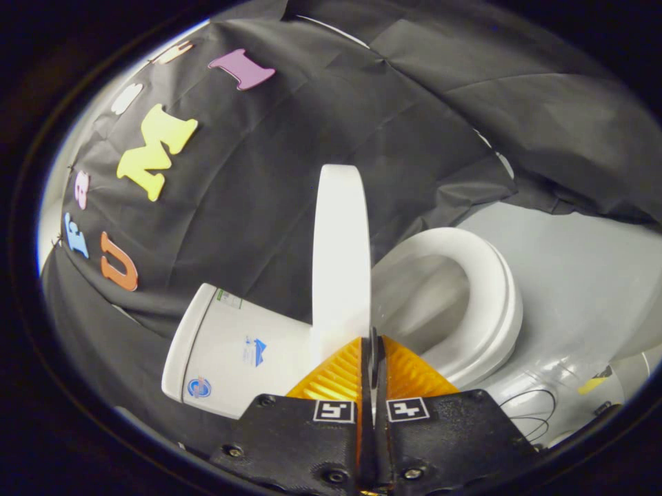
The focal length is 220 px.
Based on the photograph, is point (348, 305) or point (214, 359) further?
point (214, 359)

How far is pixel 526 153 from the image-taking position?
0.423 meters

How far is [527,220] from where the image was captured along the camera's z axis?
57.8cm

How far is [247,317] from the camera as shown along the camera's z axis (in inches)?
19.46

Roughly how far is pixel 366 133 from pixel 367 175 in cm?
21.6

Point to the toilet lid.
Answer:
[340,254]

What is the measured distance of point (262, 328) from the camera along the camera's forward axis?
1.614ft

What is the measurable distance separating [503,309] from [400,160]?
0.855m

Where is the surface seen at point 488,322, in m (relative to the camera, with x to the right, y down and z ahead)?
(0.192, 0.109, 0.210)

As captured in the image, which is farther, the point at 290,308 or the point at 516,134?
the point at 290,308

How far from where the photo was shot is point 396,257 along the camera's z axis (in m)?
0.450

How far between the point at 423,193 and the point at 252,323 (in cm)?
93.9

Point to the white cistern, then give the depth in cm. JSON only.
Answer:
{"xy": [233, 351], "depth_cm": 37.9}

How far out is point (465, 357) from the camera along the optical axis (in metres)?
0.204

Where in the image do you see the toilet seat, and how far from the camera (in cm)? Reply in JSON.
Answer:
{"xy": [489, 303], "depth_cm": 22.7}

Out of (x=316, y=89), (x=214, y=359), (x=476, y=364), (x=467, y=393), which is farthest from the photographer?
(x=316, y=89)

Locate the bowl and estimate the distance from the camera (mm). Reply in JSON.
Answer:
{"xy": [423, 303], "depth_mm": 460}

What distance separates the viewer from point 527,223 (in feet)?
1.869

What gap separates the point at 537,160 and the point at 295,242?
3.293 ft

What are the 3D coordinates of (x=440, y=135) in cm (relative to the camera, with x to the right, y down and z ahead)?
(42.3, -54.2, 71.8)

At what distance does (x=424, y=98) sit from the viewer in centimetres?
60.6

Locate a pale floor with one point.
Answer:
[578,276]
